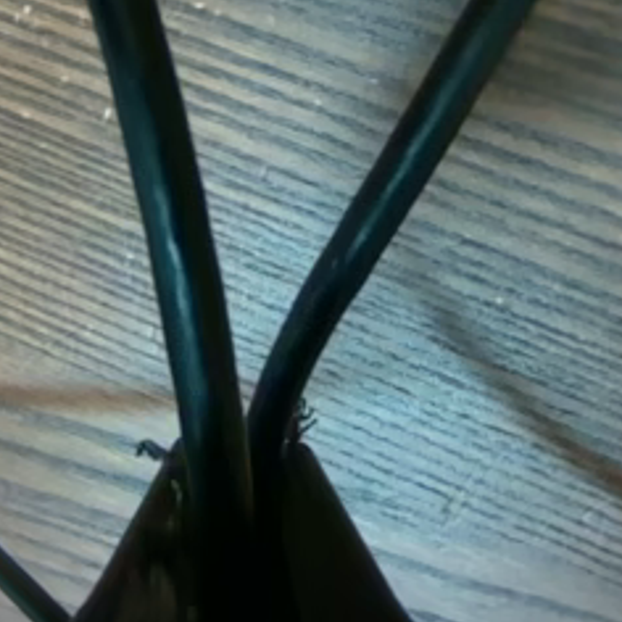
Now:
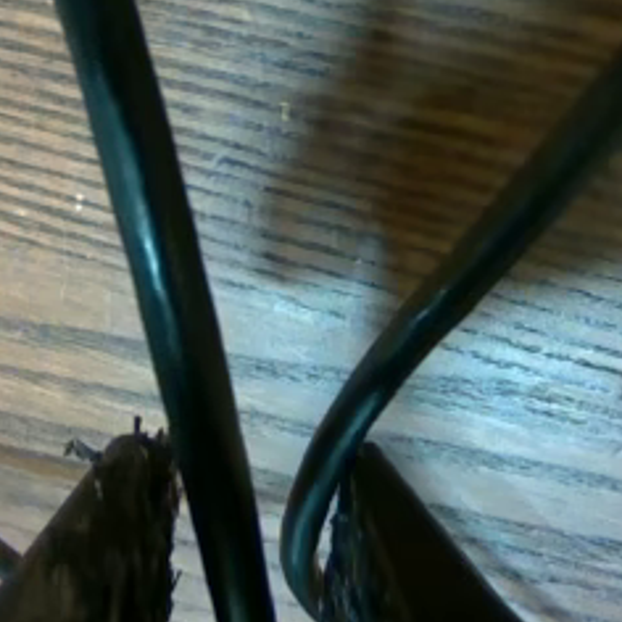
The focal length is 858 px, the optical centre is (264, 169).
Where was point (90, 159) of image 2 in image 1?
[104, 302]
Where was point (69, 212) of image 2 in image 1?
[80, 336]
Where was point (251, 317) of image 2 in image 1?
hidden
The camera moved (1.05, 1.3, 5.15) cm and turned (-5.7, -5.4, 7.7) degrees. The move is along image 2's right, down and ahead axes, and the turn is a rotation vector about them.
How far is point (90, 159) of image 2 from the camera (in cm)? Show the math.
In image 1: (104, 302)
Lens distortion: small
With the camera's turn undone = (104, 302) rotated by (5.7, 5.4, -7.7) degrees = (201, 229)
Shift in x = 201 - 90 = 111 px
Pixels from centre = 201 - 264 = -63 px
Depth = (focal length * move right - pixels from centre * move ahead) / shift = (858 * 1.05 - (-63) * 5.15) / 111 = (900.9 - (-324.45)) / 111 = 1225.35 / 111 = 11.0 cm
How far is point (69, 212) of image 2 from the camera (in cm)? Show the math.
In image 1: (80, 336)
Lens distortion: small
With the camera's turn undone = (80, 336) rotated by (5.7, 5.4, -7.7) degrees = (183, 264)
Shift in x = 183 - 69 = 114 px
Pixels from centre = 183 - 264 = -81 px
Depth = (focal length * move right - pixels from centre * move ahead) / shift = (858 * 1.05 - (-81) * 5.15) / 114 = (900.9 - (-417.15)) / 114 = 1318.05 / 114 = 11.6 cm
